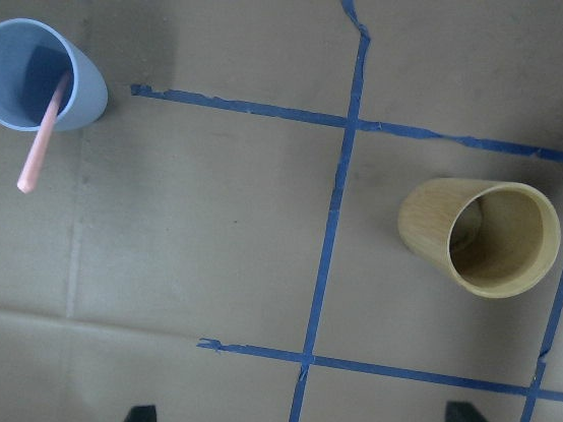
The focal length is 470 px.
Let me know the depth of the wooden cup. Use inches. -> 16.6
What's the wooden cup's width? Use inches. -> 3.3
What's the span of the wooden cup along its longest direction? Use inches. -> 5.4
